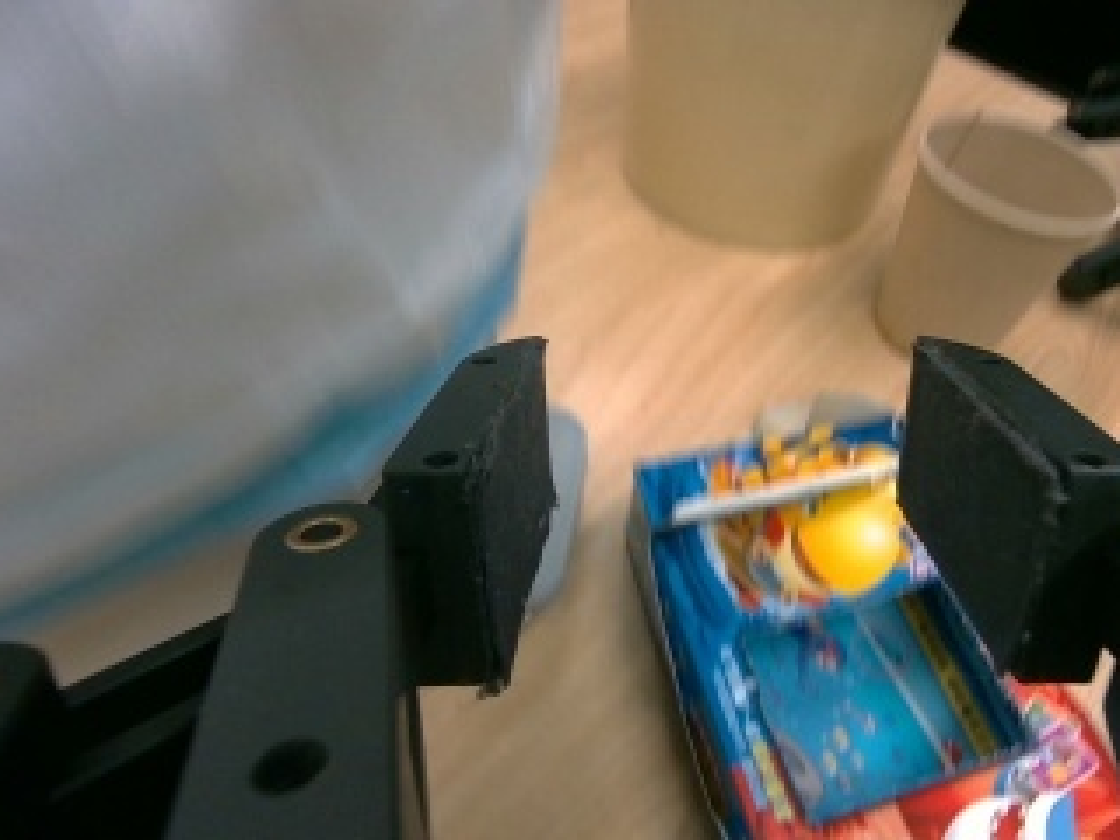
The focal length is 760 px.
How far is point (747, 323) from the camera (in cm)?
32.6
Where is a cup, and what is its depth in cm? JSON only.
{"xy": [775, 82], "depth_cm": 28.9}
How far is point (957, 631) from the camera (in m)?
0.238
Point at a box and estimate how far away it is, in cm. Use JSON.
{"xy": [862, 736], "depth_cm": 21.8}
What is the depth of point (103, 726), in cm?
6.2
